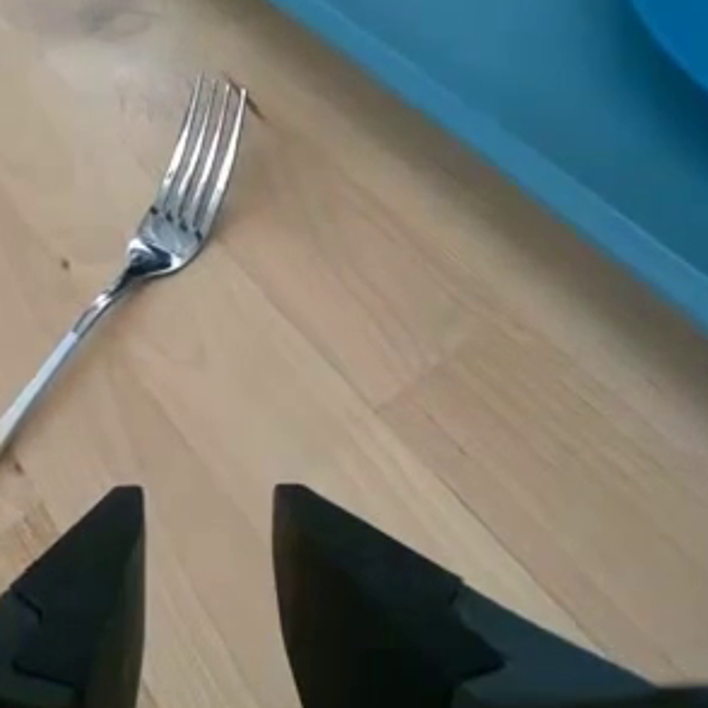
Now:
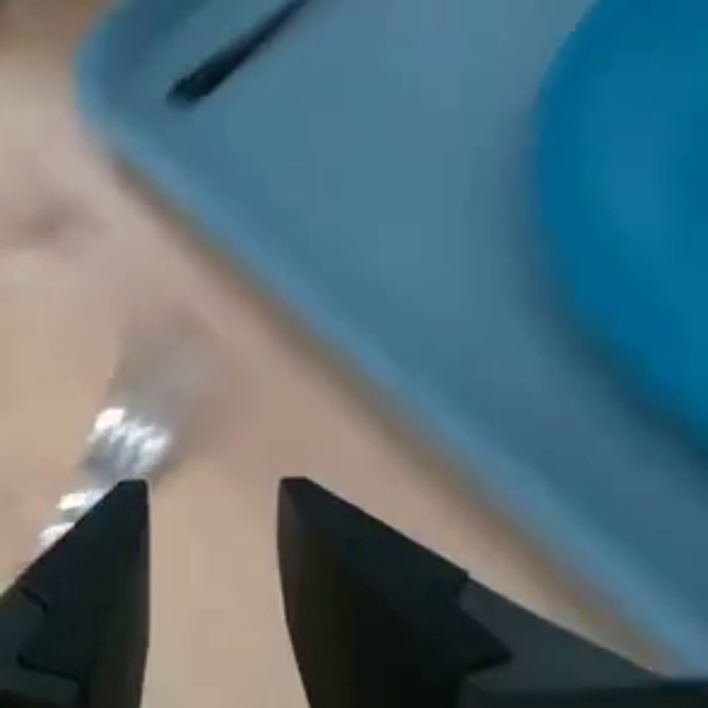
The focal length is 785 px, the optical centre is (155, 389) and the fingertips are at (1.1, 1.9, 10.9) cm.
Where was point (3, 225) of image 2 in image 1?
[52, 19]
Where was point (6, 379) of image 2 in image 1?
[58, 161]
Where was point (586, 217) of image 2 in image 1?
out of view
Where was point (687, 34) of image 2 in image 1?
out of view
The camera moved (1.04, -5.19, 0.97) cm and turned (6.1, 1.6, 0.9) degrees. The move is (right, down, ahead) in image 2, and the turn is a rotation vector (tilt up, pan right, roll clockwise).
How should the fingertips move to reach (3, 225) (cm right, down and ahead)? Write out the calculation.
Same point in image 1: (52, 19)
Lens distortion: small
With the camera's turn undone = (52, 19) rotated by (-6.1, -1.6, -0.9) degrees = (30, 117)
Disparity in y = 117 - 225 = -108 px
Pixels from centre = 117 - 389 = -272 px
Depth = (focal length · move down - pixels from centre · move ahead) / disparity = (785 · (-5.19) - (-272) · 0.97) / (-108) = (-4074.15 - (-263.84)) / (-108) = -3810.31 / (-108) = 35.3 cm
Right of the camera = (x - centre x) · depth / focal length = (3 - 155) · 35.3 / 785 = -6.8 cm
Down from the camera = (y - centre y) · depth / focal length = (225 - 389) · 35.3 / 785 = -7.4 cm
From the fingertips = (right, down, depth) - fingertips = (-6.8, -7.4, 35.3) - (1.1, 1.9, 10.9) = (-7.9, -9.3, 24.4) cm
Between the fingers? no
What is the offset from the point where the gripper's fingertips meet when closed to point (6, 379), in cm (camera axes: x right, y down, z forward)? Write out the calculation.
Same point in image 1: (58, 161)
Lens distortion: small
With the camera's turn undone = (58, 161) rotated by (-6.1, -1.6, -0.9) degrees = (35, 250)
Disparity in y = 250 - 379 = -129 px
Pixels from centre = 250 - 389 = -139 px
Depth = (focal length · move down - pixels from centre · move ahead) / disparity = (785 · (-5.19) - (-139) · 0.97) / (-129) = (-4074.15 - (-134.83)) / (-129) = -3939.32 / (-129) = 30.5 cm
Right of the camera = (x - centre x) · depth / focal length = (6 - 155) · 30.5 / 785 = -5.8 cm
Down from the camera = (y - centre y) · depth / focal length = (379 - 389) · 30.5 / 785 = -0.4 cm
From the fingertips = (right, down, depth) - fingertips = (-5.8, -0.4, 30.5) - (1.1, 1.9, 10.9) = (-6.9, -2.3, 19.6) cm
Between the fingers? no
